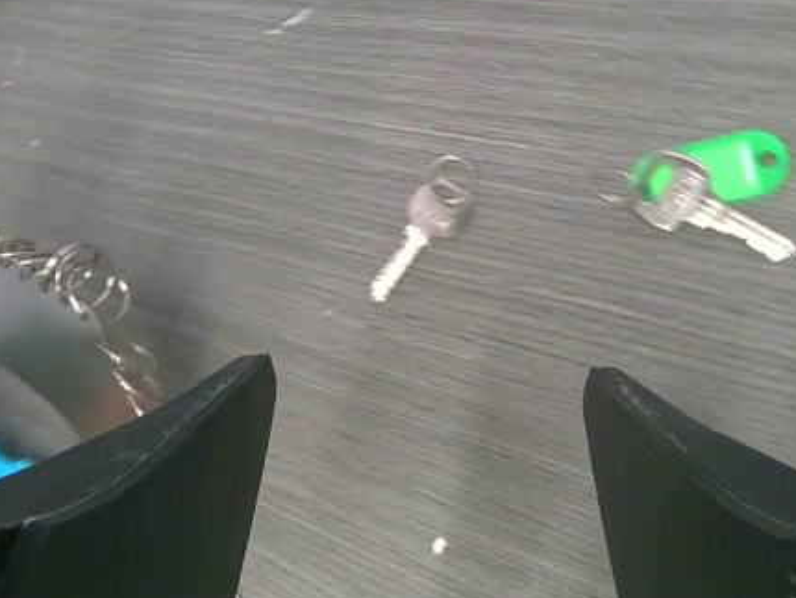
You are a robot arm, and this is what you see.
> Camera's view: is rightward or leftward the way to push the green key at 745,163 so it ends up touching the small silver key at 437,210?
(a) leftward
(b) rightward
a
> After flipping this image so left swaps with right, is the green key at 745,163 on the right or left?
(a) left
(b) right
a
